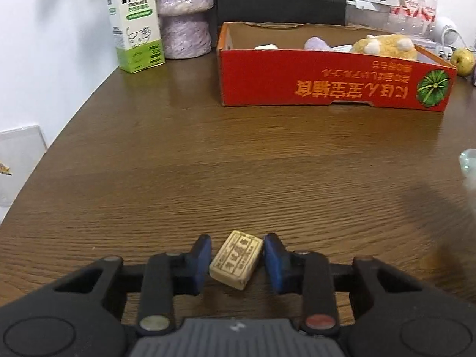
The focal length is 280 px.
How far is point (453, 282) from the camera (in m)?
0.138
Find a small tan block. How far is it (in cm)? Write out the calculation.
Position in the image: (237, 262)
Edge pixels: (218, 251), (255, 267)
Size in pixels = √((255 - 218)² + (267 - 251)²) = 40 px
Real size ≈ 2.3 cm
Depth = focal length · real size / size in pixels = 280 · 2.3 / 40 = 16.1 cm
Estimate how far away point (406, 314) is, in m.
0.055
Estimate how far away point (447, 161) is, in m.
0.242
